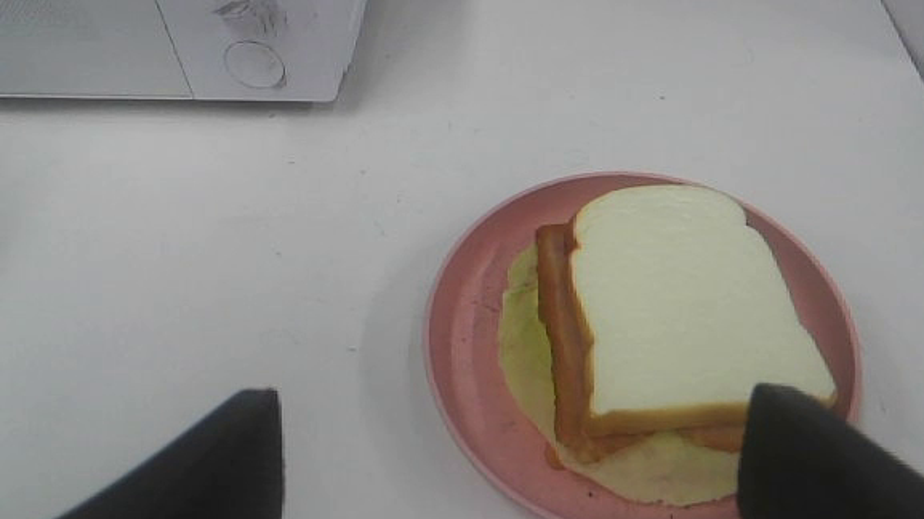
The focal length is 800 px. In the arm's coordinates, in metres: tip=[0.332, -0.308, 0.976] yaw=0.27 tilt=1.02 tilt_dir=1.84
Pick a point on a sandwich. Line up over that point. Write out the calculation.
Sandwich: pixel (679, 313)
Where the gripper would land: below the picture
Offset right in the picture ≈ 0.082 m
Offset up in the picture ≈ 0.146 m
Picture right, in the arm's axes = (cos(yaw), sin(yaw)) = (cos(0.27), sin(0.27)) = (0.964, 0.267)
Picture up, in the arm's axes = (-sin(yaw), cos(yaw)) = (-0.267, 0.964)
Move = offset right * picture right + offset up * picture up = 0.082 * (0.964, 0.267) + 0.146 * (-0.267, 0.964) = (0.040, 0.163) m
New position = tip + move = (0.332, -0.308) + (0.040, 0.163) = (0.372, -0.145) m
Length of the move = sqrt(0.040^2 + 0.163^2) = 0.168 m
Already lined up (within 0.02 m)? 0.168 >= 0.02, so no
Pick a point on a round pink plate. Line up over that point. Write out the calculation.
Round pink plate: pixel (465, 348)
Where the gripper would land: below the picture
Offset right in the picture ≈ -0.018 m
Offset up in the picture ≈ 0.150 m
Picture right, in the arm's axes = (cos(yaw), sin(yaw)) = (cos(0.27), sin(0.27)) = (0.964, 0.267)
Picture up, in the arm's axes = (-sin(yaw), cos(yaw)) = (-0.267, 0.964)
Move = offset right * picture right + offset up * picture up = -0.018 * (0.964, 0.267) + 0.150 * (-0.267, 0.964) = (-0.057, 0.140) m
New position = tip + move = (0.332, -0.308) + (-0.057, 0.140) = (0.275, -0.168) m
Length of the move = sqrt((-0.057)^2 + 0.140^2) = 0.151 m
Already lined up (within 0.02 m)? 0.151 >= 0.02, so no
